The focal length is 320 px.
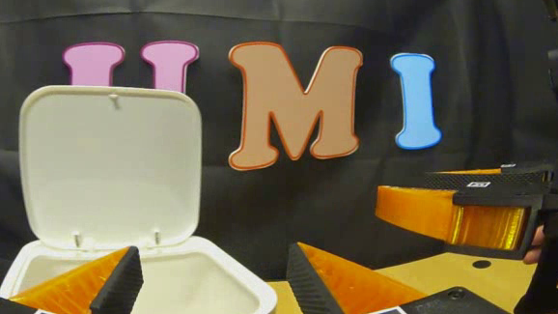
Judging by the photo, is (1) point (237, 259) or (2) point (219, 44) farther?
(1) point (237, 259)

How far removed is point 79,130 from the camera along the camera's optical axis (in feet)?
0.790

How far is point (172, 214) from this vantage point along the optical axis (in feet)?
1.049

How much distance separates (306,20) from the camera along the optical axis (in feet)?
2.144

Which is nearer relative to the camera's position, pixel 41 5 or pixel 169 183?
pixel 169 183

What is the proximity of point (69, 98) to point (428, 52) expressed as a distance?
0.809 meters

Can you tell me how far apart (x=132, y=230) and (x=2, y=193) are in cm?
51.7

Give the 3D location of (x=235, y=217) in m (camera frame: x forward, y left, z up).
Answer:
(0.692, 0.096, -0.162)

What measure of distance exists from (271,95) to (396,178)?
0.412m

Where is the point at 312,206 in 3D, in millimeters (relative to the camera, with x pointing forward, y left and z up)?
(746, -84, -139)

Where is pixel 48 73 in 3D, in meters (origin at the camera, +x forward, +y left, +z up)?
(0.515, 0.510, 0.193)

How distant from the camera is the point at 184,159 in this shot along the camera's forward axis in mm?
314

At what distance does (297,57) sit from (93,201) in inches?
21.79

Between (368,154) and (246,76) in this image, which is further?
(368,154)

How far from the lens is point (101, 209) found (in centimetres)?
27.1

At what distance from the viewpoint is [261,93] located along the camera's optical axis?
639 millimetres

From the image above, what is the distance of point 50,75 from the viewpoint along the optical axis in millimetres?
518

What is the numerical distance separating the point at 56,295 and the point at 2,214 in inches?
27.96

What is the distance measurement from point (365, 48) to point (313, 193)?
41.8cm

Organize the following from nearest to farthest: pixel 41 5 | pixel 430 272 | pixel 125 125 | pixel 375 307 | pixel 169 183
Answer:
pixel 375 307
pixel 125 125
pixel 169 183
pixel 41 5
pixel 430 272

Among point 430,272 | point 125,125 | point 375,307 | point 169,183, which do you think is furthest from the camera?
point 430,272

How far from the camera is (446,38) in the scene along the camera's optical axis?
69.8 cm

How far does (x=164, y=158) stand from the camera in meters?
0.300
